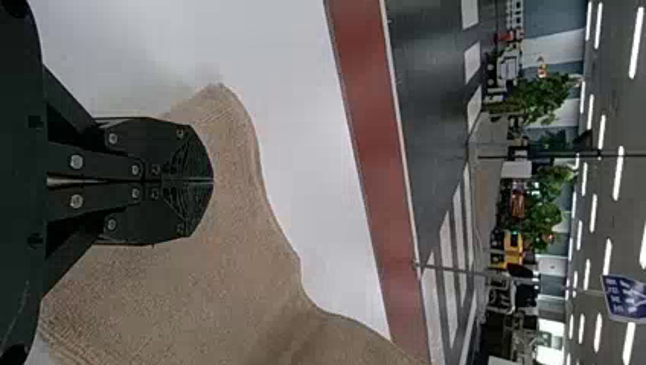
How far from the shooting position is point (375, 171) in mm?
2594

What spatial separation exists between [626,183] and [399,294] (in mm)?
6318

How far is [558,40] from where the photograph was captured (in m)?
11.704

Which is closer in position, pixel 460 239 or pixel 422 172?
pixel 422 172

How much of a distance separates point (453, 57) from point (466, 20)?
150.8cm

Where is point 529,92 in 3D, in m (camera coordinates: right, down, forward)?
(4.968, -2.154, 7.882)

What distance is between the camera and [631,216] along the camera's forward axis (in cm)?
611.0

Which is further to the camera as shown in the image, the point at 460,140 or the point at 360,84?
the point at 460,140

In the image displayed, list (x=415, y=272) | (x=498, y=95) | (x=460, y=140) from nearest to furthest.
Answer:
(x=415, y=272) < (x=460, y=140) < (x=498, y=95)

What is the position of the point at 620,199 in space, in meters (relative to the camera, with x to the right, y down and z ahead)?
(6.253, 0.397, 6.862)

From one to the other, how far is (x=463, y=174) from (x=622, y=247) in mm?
3773

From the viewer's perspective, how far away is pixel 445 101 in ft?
15.417

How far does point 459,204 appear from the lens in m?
5.628

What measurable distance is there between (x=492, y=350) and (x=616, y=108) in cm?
625.3

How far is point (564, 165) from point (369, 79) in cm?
1225.6

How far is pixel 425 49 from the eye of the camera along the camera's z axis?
379.5 centimetres

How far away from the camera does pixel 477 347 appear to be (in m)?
7.919

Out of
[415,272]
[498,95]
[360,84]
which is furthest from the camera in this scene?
[498,95]

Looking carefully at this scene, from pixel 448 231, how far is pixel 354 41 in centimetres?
362.6

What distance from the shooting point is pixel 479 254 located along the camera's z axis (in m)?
7.498

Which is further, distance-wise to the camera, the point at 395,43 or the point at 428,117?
the point at 428,117

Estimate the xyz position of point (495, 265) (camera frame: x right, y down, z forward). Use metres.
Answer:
(4.284, 2.096, 8.137)

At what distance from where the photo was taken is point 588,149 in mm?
5333
